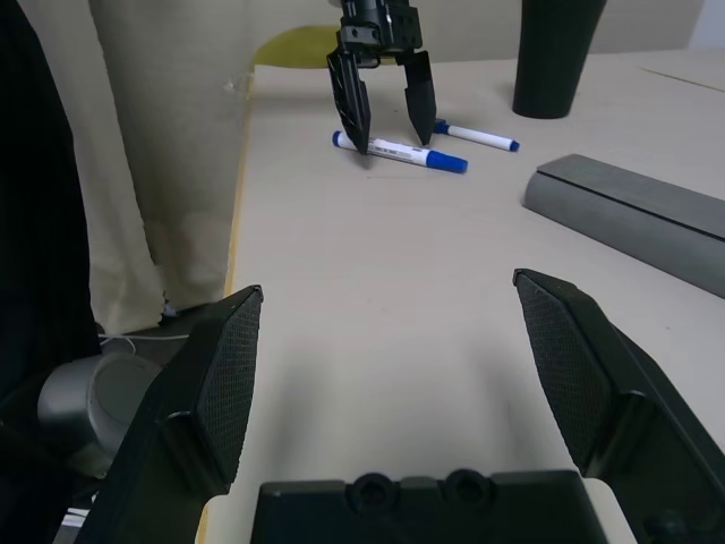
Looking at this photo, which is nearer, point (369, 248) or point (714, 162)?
point (369, 248)

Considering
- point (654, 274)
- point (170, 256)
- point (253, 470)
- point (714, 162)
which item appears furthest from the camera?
point (170, 256)

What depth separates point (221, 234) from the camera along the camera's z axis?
1.185 m

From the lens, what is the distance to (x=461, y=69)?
0.640 m

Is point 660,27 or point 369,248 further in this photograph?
point 660,27

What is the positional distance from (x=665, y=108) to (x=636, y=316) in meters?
0.382

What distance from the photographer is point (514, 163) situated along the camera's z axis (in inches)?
14.63

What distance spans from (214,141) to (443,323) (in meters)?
0.965

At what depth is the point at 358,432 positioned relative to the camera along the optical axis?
0.174 m

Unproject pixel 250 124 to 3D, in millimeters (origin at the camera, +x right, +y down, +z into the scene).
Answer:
(-109, -151, 458)

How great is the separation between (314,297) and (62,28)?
83.2 cm

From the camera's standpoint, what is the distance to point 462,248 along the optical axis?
27.5 cm

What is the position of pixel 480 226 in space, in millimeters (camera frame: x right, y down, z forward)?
(82, -30, 295)

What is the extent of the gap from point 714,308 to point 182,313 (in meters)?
1.264

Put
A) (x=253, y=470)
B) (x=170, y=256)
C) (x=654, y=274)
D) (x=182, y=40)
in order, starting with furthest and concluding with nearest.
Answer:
1. (x=170, y=256)
2. (x=182, y=40)
3. (x=654, y=274)
4. (x=253, y=470)

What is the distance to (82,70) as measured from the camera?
81.5cm

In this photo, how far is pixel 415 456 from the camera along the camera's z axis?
0.164m

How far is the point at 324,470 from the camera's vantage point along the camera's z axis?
6.32 inches

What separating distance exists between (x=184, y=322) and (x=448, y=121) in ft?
3.353

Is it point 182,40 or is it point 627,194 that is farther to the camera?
point 182,40

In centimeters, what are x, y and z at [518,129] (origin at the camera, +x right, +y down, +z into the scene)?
(15.8, -13.8, 43.4)

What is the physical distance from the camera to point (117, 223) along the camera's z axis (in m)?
1.036

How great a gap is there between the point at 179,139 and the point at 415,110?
32.19 inches
